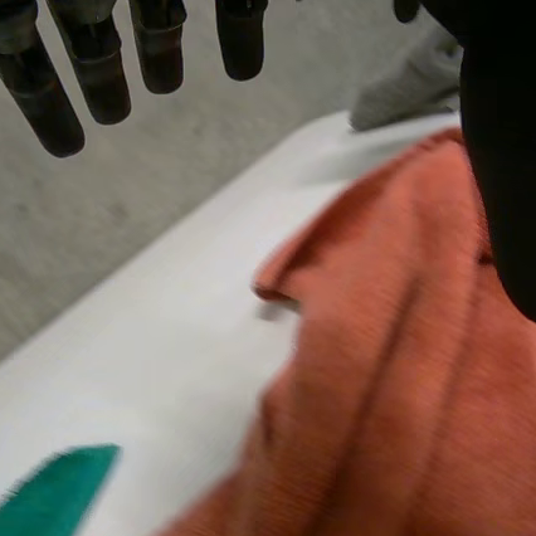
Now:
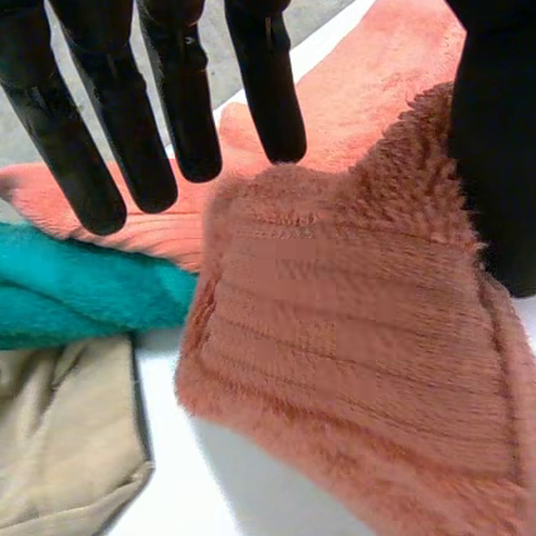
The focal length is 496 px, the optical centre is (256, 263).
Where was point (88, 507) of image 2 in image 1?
out of view
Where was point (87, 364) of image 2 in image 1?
out of view
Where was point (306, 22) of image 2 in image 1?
[83, 284]
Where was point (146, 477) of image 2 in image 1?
out of view
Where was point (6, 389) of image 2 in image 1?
out of view
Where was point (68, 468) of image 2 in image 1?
out of view
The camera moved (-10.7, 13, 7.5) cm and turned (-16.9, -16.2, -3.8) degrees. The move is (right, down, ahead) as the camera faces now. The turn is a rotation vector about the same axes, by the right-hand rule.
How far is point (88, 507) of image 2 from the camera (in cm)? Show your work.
In image 1: out of view, so can't triangulate
Depth ≈ 16.2 cm
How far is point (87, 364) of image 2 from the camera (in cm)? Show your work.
In image 1: out of view, so can't triangulate
Depth ≈ 25.6 cm
